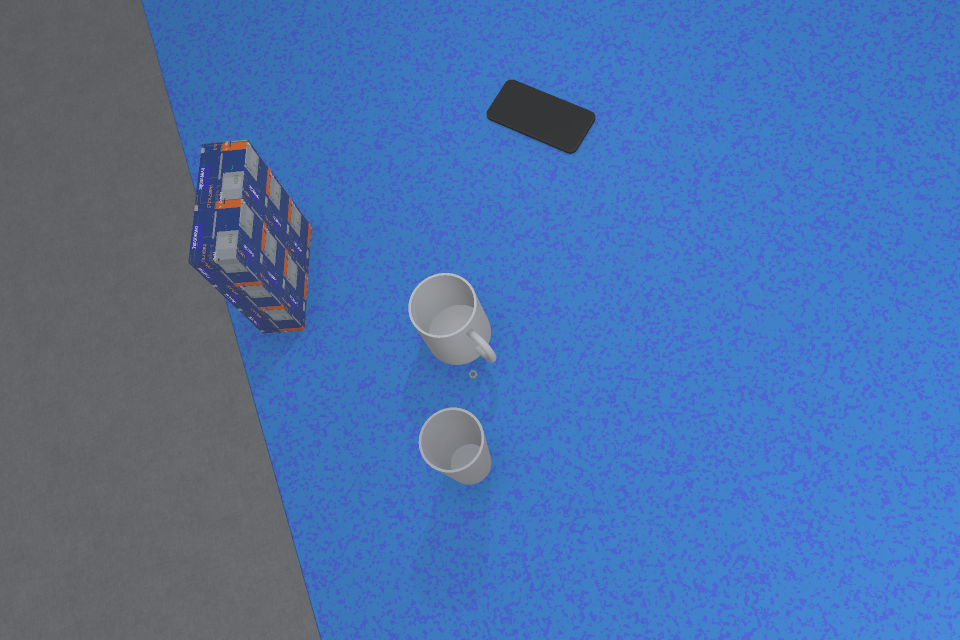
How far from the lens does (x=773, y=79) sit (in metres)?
1.424

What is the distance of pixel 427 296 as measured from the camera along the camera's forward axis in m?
1.329

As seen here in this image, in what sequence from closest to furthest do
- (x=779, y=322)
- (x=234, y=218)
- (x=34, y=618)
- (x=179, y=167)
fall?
1. (x=234, y=218)
2. (x=779, y=322)
3. (x=34, y=618)
4. (x=179, y=167)

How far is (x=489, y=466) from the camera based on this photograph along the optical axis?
1286 mm

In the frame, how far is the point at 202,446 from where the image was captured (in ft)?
7.816

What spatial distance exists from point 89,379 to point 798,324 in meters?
1.784

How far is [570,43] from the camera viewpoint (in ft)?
4.936

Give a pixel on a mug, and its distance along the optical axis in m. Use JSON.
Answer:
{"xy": [448, 314], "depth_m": 1.381}

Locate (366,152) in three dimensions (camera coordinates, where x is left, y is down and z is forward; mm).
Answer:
(161, -237, 1500)

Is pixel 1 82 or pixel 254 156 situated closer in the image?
pixel 254 156

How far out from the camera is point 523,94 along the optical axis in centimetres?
147.8

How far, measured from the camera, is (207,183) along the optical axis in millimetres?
1247

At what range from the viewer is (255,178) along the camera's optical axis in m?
1.275

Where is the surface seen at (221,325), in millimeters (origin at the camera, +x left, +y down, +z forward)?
(607, 13, 2486)

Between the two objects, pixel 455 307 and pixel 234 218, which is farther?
pixel 455 307

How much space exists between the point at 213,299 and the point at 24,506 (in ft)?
2.068

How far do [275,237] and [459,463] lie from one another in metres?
0.364

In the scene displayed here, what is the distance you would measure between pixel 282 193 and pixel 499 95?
0.342 meters

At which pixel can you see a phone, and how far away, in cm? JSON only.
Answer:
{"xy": [541, 116], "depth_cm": 146.0}
